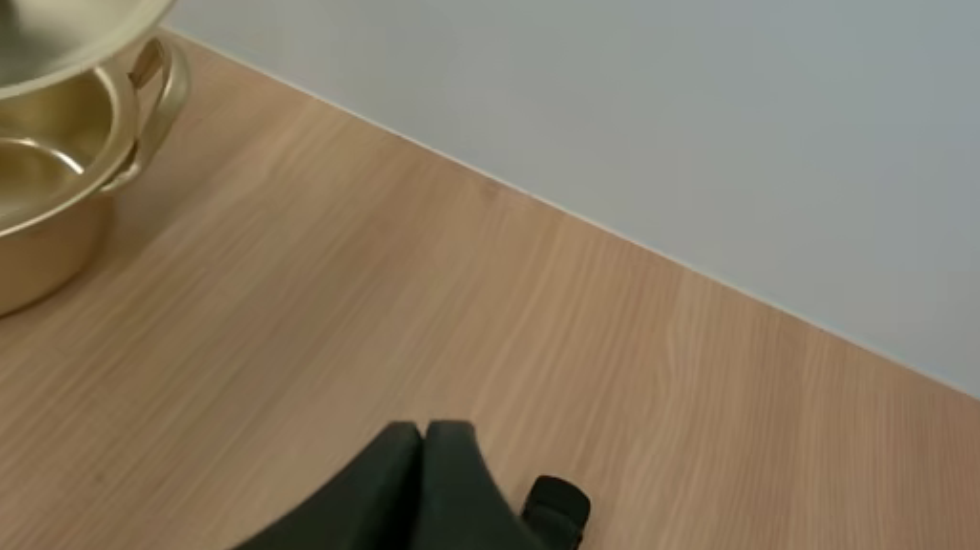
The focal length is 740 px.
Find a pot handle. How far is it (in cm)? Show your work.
Position in the image: (161, 58)
Opposite edges: (135, 178), (170, 41)
Apparent span = √((170 − 135)² + (178 − 41)²) = 141 px
Actual span ≈ 6.3 cm
Depth = focal length × actual span ÷ apparent span = 740 × 6.3 ÷ 141 = 33.1 cm
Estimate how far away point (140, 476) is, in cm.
29.1
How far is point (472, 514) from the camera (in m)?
0.084
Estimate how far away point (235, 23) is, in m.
0.471
